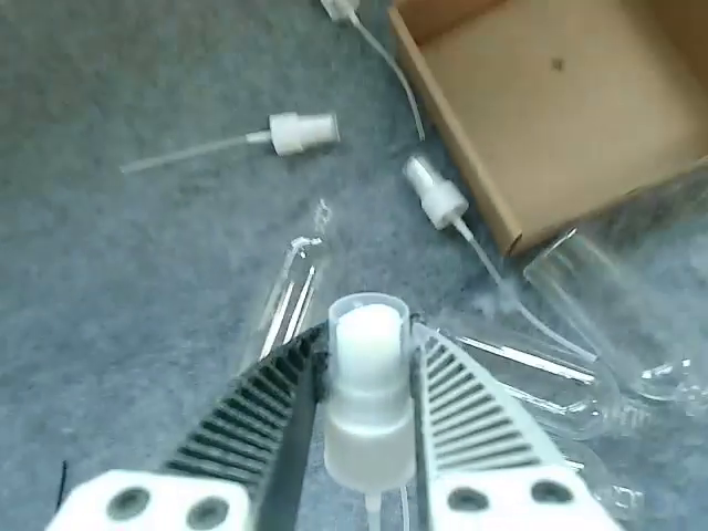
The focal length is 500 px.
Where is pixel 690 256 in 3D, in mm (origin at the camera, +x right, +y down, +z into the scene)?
(188, -4, 280)

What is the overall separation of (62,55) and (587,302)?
39.0cm

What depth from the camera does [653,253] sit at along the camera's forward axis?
283 mm

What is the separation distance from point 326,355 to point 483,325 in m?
0.181

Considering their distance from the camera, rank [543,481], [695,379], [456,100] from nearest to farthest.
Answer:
[543,481] → [695,379] → [456,100]

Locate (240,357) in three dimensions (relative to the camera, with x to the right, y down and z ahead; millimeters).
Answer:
(-68, 57, 300)

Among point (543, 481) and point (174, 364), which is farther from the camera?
point (174, 364)

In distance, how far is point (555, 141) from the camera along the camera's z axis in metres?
0.299

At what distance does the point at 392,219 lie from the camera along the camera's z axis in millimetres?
305

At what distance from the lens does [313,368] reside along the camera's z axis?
0.397ft

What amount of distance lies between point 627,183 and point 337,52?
0.644 ft

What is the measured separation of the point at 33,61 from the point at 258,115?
7.12 inches

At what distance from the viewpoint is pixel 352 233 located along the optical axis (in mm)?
306

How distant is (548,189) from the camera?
0.963 feet

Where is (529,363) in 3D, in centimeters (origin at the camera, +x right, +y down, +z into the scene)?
(9.8, 5.6, 27.8)

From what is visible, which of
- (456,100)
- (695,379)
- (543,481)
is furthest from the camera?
(456,100)

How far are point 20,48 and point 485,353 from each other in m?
0.393

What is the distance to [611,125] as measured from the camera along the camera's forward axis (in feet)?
0.973

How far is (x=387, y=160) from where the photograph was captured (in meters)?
0.312

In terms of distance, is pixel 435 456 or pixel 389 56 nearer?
pixel 435 456

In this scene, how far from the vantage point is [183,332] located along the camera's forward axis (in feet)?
1.013

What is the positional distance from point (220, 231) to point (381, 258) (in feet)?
0.342

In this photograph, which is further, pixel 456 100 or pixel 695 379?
pixel 456 100
